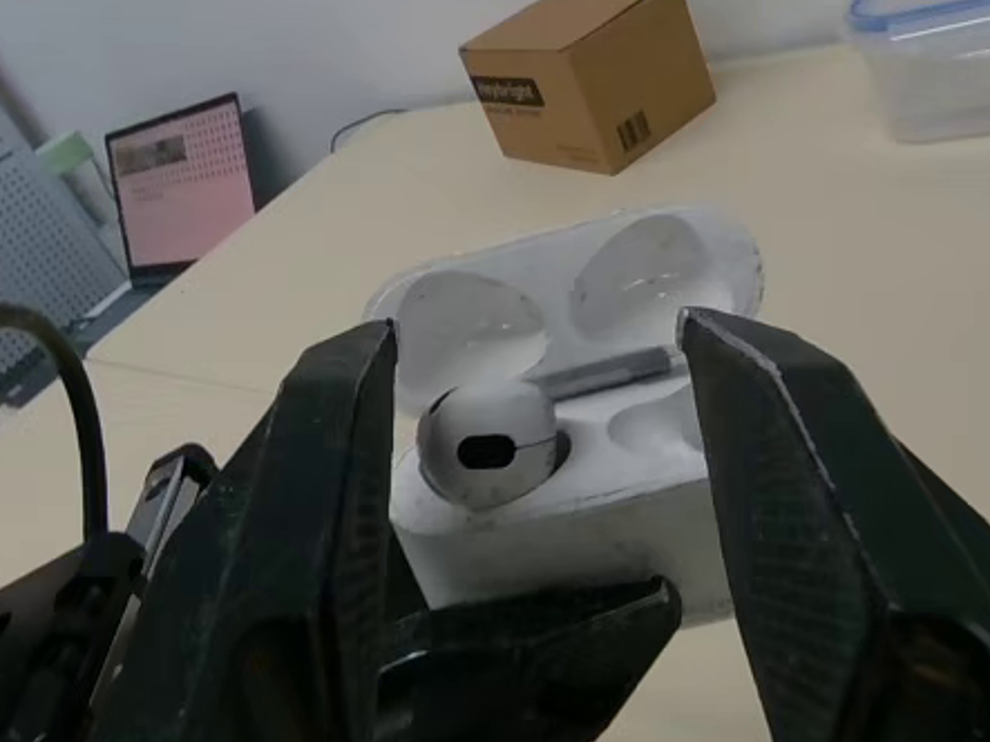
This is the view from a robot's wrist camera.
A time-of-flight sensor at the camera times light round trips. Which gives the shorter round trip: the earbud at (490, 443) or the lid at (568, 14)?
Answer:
The earbud
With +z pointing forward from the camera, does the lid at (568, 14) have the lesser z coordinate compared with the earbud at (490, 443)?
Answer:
No
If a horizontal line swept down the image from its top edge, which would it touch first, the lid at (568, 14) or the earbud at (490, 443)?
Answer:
The lid
